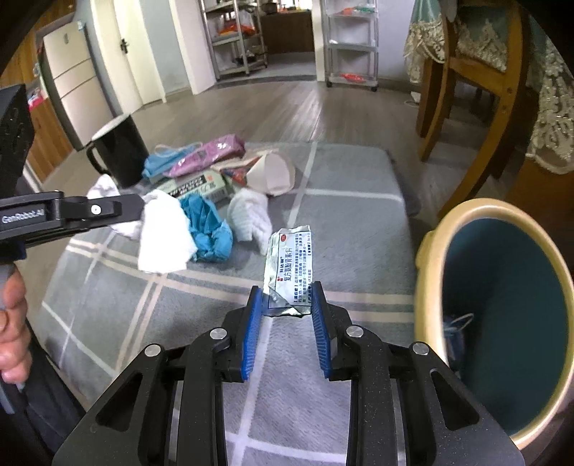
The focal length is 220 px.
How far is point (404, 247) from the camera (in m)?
0.18
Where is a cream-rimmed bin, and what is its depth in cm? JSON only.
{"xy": [462, 215], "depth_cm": 15.9}
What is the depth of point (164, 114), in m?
1.38
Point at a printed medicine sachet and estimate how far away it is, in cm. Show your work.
Location: (290, 265)
Edge pixels: (264, 271), (312, 270)
Apparent size = √((312 − 264)² + (271 − 270)²) = 48 px
Real size ≈ 2.8 cm
Distance = focal length × real size / apparent size = 220 × 2.8 / 48 = 12.8 cm
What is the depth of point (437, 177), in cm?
58.6
